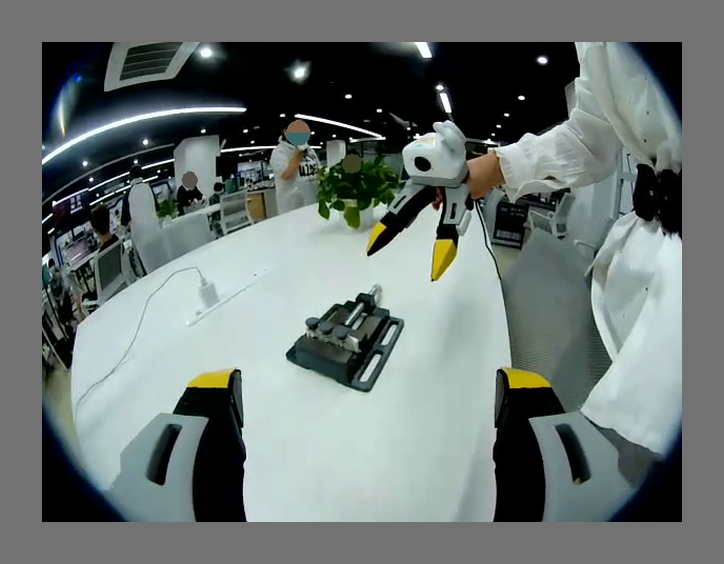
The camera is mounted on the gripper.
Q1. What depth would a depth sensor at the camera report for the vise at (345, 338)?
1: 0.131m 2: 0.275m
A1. 2

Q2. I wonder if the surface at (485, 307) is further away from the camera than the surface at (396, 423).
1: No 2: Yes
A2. 2

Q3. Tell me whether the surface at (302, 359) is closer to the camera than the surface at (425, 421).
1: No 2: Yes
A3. 1

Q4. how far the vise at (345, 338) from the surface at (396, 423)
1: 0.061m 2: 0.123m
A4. 2

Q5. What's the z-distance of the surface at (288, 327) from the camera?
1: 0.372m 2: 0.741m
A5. 1

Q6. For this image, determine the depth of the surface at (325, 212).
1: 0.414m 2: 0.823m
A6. 2

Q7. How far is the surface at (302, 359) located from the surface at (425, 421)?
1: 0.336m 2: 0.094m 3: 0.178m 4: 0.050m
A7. 3

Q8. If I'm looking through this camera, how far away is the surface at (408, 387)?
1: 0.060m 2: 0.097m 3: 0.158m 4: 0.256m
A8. 4

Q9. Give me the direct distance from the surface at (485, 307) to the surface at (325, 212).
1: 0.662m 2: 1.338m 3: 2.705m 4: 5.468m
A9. 1

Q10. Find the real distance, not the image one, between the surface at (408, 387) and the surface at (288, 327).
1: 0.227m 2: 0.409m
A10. 1

